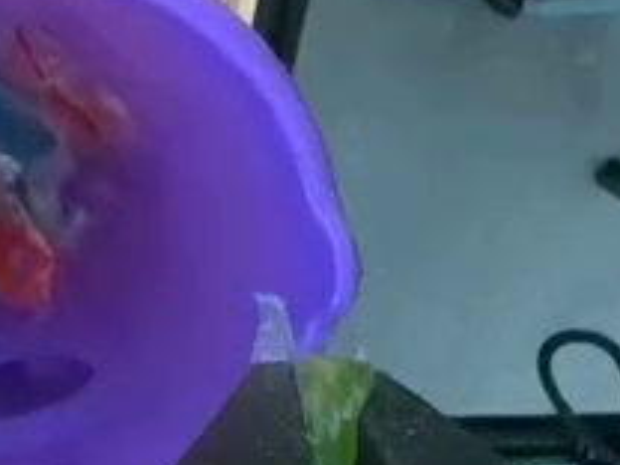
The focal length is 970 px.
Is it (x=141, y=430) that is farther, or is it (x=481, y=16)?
(x=481, y=16)

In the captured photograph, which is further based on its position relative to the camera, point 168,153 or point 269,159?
point 168,153

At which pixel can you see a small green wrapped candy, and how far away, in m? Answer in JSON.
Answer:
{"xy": [335, 439], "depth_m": 0.090}

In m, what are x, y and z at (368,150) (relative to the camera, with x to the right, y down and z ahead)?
(0.078, -0.115, 1.370)

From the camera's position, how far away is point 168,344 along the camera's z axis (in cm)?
29.0

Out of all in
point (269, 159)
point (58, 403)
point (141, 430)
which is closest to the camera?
point (269, 159)

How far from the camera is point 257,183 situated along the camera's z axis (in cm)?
25.5

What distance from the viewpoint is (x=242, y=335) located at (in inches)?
10.51

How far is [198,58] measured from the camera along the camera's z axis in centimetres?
22.8

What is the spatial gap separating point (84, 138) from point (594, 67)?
131.4 centimetres

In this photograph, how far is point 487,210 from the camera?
1.502 metres

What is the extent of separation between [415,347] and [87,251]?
1.253m

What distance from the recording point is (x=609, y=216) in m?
1.624

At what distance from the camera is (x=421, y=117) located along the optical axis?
1.391m

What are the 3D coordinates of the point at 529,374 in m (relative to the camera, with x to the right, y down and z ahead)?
(0.369, 0.241, 1.674)

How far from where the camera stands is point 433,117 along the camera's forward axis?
140.1cm

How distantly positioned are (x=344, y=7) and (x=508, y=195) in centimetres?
42.1

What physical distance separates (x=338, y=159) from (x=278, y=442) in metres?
1.275
